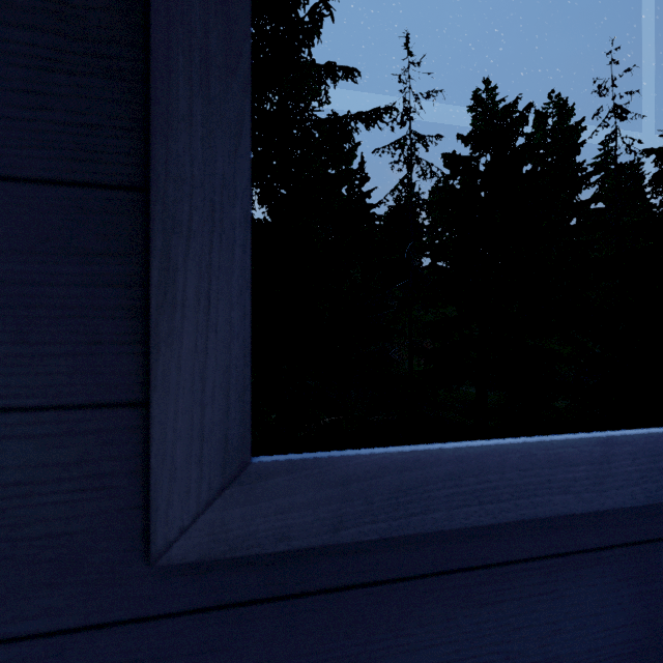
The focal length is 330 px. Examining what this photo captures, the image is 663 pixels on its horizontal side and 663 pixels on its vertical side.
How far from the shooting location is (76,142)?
1.08 ft

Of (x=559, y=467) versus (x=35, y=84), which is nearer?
(x=35, y=84)

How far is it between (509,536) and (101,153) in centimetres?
64

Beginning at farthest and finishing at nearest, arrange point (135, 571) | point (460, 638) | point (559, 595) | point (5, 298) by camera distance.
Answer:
point (559, 595) > point (460, 638) > point (135, 571) > point (5, 298)

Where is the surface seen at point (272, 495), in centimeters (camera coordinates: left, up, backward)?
(6, -17, -35)

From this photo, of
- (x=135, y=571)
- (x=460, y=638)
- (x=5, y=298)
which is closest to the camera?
(x=5, y=298)

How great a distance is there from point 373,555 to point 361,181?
135 ft

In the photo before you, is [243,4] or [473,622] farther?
[473,622]

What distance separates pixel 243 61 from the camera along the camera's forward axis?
341 millimetres

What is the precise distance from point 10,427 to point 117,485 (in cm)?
11

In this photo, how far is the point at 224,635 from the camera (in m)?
0.36

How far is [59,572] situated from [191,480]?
6.1 inches

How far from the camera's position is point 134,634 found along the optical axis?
1.11 feet

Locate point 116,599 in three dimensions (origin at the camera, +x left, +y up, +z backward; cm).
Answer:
(22, -27, -33)

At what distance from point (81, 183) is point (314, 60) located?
7.71 m

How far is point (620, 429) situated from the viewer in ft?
22.7

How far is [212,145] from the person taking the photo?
0.34 metres

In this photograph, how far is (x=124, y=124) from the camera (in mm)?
336

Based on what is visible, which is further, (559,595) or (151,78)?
(559,595)

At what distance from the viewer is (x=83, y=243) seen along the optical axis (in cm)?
33

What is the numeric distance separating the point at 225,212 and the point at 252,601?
0.42 metres

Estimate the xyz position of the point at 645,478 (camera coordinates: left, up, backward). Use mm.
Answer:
(-419, -195, -442)

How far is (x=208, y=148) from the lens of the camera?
1.10 ft
